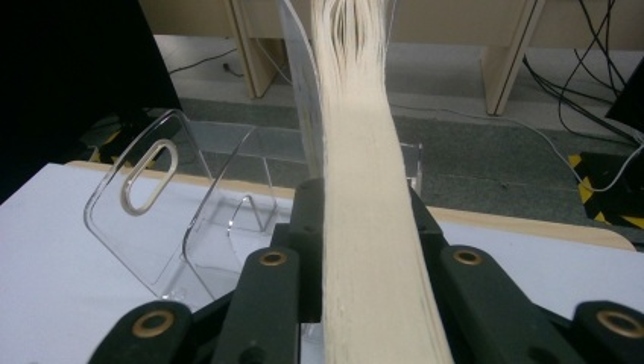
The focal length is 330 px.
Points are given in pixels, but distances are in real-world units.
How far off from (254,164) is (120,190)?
12.9cm

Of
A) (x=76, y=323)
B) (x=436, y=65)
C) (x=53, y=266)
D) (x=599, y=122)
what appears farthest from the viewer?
(x=436, y=65)

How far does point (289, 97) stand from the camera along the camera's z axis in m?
1.769

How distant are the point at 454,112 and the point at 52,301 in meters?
1.615

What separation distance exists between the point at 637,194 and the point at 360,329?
5.115ft

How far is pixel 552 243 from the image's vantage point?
0.347 m

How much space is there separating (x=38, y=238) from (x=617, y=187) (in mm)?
1623

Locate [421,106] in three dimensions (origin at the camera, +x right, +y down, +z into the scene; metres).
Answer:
(0.495, -0.377, 1.638)

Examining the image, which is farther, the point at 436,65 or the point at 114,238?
the point at 436,65

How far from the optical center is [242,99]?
1.790 metres

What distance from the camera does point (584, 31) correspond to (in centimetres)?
118.1

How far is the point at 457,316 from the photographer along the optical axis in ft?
0.207

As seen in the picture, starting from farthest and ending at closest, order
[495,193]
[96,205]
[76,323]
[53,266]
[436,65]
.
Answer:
1. [436,65]
2. [495,193]
3. [53,266]
4. [76,323]
5. [96,205]

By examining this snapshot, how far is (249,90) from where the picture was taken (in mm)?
1758

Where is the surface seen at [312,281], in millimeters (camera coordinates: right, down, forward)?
(-2, 24, 80)

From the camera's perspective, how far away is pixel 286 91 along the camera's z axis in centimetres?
180.8

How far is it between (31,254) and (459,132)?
4.911ft

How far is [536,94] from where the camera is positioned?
162.8 centimetres

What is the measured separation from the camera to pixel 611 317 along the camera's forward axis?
58 mm

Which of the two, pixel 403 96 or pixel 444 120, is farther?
pixel 403 96

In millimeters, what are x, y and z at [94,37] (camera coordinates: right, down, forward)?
(-861, -554, 1243)

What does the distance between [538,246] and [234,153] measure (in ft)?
1.068

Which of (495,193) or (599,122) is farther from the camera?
(599,122)
